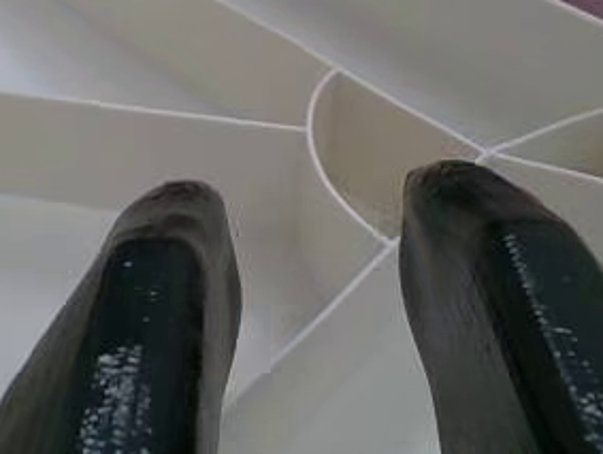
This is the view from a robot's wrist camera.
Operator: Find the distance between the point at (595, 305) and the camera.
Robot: 0.069 m.
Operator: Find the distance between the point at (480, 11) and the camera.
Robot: 0.206 m.
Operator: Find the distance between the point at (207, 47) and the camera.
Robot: 0.209 m.
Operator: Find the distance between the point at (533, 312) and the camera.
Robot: 0.068 m.
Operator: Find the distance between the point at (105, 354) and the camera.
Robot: 0.064 m.
